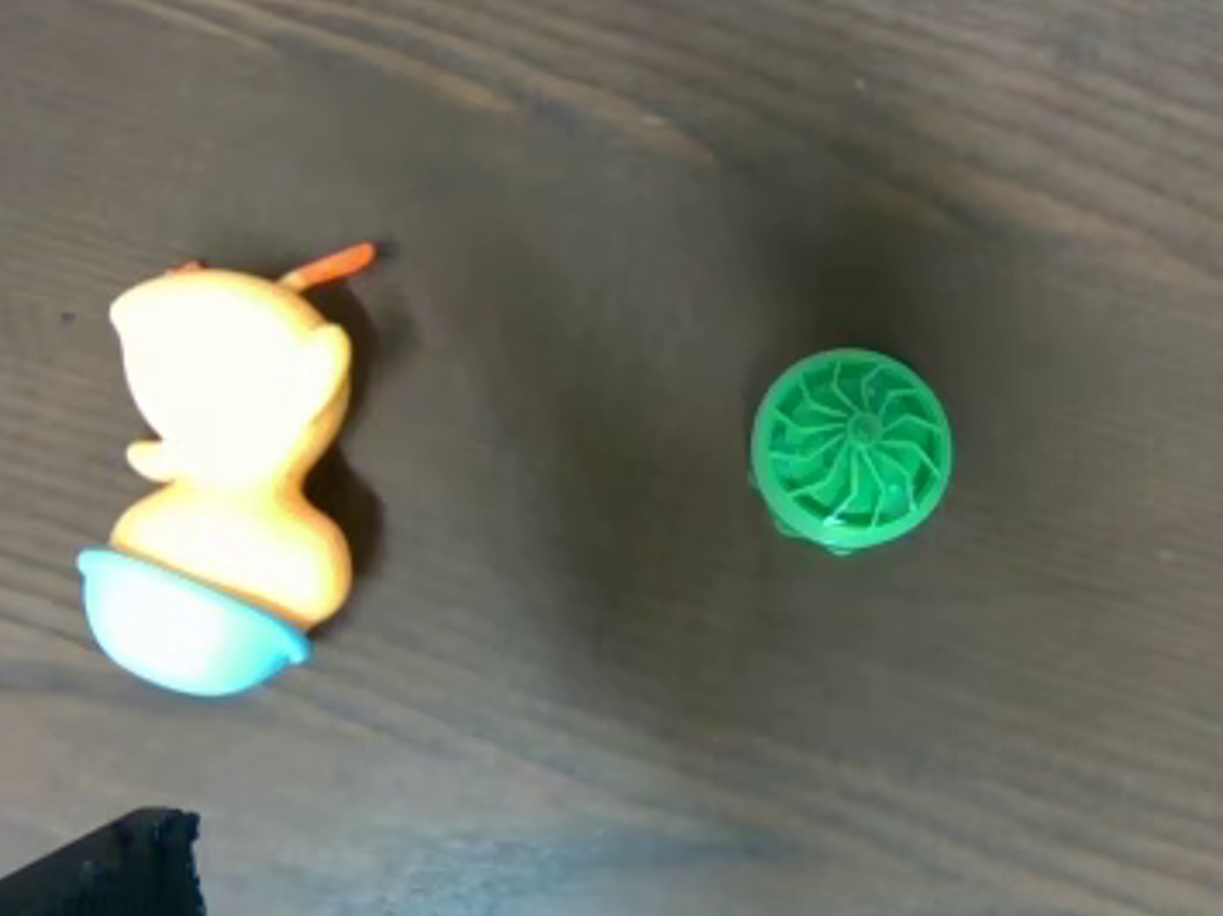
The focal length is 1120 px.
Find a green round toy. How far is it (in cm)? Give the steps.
Pixel: (845, 428)
Endpoints: (805, 359), (895, 537)
Size in the image = sqrt((895 - 805)^2 + (537 - 359)^2) = 199 px
True size: about 5.1 cm
Depth = focal length * true size / size in the image = 1120 * 5.1 / 199 = 28.7 cm
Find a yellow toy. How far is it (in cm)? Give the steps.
Pixel: (218, 573)
Endpoints: (206, 694), (237, 272)
Size in the image = sqrt((237 - 206)^2 + (694 - 272)^2) = 423 px
True size: about 10.1 cm
Depth = focal length * true size / size in the image = 1120 * 10.1 / 423 = 26.7 cm
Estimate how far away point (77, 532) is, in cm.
29.0
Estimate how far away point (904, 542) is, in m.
0.31
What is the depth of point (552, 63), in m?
0.33
